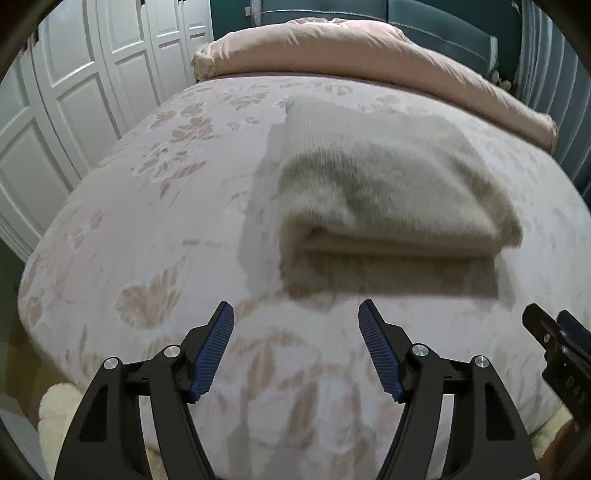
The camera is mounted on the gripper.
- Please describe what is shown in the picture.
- A pale knitted item lies folded on a bed with a floral cover, with a rolled pink textile behind it, panelled doors to the left and black gripper fingers in the foreground.
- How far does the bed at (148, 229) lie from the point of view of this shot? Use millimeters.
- 208 mm
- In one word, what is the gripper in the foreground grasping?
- Nothing
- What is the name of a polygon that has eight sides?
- An octagon
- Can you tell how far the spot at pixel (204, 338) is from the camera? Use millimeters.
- 82 mm
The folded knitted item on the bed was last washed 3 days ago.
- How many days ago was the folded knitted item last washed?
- 3 days ago
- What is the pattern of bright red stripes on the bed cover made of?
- The bed cover does not have bright red stripes; it has a muted beige floral pattern.
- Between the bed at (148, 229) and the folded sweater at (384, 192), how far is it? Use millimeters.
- 231 mm
